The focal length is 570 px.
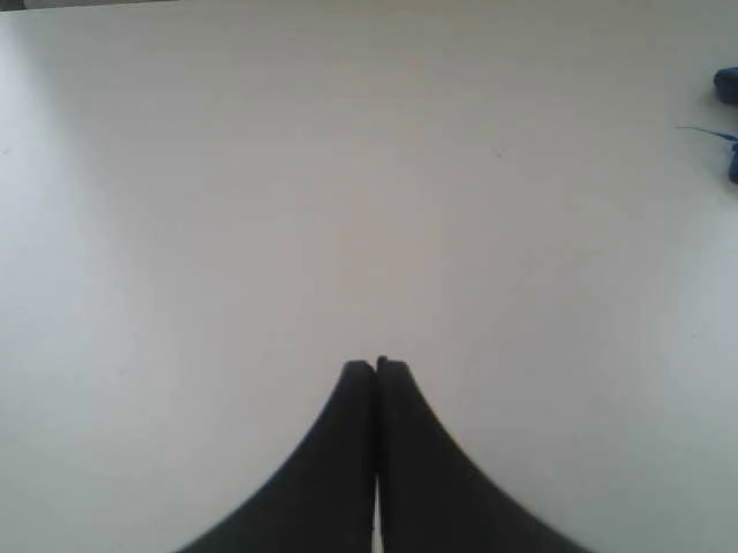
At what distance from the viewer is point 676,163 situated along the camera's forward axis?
1.303ft

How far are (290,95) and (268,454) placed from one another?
1.101 ft

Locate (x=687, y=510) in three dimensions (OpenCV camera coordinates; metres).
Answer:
(0.124, 0.101, 0.221)

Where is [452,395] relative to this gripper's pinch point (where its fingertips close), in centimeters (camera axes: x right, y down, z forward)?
(3.8, 3.5, 14.2)

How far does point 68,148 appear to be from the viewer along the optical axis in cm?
43.4

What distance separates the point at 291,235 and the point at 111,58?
339mm

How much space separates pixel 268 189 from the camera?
0.389m

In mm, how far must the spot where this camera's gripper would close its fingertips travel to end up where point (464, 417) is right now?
147

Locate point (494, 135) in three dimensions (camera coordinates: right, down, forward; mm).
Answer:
(97, -88, 432)

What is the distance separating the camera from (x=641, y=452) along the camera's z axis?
0.787 ft

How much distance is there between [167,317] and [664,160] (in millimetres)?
343

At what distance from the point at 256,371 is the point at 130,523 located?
0.264ft

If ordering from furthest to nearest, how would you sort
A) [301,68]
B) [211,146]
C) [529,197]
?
1. [301,68]
2. [211,146]
3. [529,197]

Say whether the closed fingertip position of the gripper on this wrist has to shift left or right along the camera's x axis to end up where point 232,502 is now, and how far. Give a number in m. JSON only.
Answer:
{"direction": "left", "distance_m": 0.055}

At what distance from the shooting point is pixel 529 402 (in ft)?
0.849

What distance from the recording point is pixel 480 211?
36.5cm

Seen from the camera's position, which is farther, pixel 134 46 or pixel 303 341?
pixel 134 46

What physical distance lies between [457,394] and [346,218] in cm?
14.4

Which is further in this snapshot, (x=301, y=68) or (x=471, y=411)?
(x=301, y=68)

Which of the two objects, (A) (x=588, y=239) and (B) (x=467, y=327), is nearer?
(B) (x=467, y=327)

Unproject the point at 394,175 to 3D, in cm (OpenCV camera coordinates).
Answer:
(2.0, -5.3, 39.7)

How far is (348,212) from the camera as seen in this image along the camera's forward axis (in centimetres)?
36.7

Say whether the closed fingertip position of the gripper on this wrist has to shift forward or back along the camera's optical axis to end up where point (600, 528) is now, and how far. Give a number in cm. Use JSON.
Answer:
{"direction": "forward", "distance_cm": 9.8}

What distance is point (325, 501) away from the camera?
0.225 feet

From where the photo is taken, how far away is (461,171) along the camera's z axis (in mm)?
399

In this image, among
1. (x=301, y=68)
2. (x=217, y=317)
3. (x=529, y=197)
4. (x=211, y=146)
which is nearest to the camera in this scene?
(x=217, y=317)

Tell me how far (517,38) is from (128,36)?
0.398m
